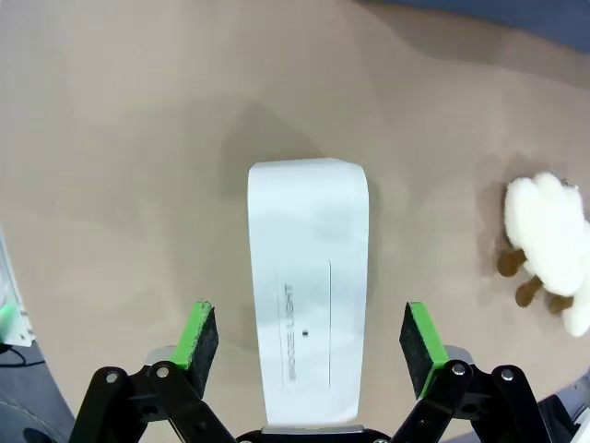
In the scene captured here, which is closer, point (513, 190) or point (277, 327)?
point (277, 327)

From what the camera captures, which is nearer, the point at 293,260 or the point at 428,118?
the point at 293,260

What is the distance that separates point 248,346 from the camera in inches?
8.64

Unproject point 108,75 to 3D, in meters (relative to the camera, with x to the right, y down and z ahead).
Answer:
(-0.116, -0.094, 0.170)

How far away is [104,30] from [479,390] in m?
0.261

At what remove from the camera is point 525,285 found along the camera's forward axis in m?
0.205

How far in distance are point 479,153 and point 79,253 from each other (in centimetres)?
28.0

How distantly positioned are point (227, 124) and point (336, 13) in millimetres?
96

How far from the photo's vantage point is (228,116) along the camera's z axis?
184 mm

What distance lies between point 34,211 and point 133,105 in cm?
10.4

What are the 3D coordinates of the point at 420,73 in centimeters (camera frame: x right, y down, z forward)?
(7.9, -9.8, 18.8)

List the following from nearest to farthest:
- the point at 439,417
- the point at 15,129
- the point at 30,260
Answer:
1. the point at 439,417
2. the point at 15,129
3. the point at 30,260

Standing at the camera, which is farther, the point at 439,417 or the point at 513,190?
the point at 513,190

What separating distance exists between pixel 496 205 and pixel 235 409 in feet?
0.817

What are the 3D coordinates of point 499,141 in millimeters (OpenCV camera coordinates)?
(144, -61, 203)

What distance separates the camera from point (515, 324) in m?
0.243

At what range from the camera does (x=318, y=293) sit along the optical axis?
14.3cm

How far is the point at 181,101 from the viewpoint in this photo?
17.9 centimetres

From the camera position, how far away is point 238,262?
205mm

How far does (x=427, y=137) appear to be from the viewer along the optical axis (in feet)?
0.649

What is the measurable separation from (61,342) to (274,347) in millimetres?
186

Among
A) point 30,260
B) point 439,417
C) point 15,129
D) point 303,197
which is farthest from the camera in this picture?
point 30,260

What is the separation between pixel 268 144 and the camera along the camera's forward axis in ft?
0.625
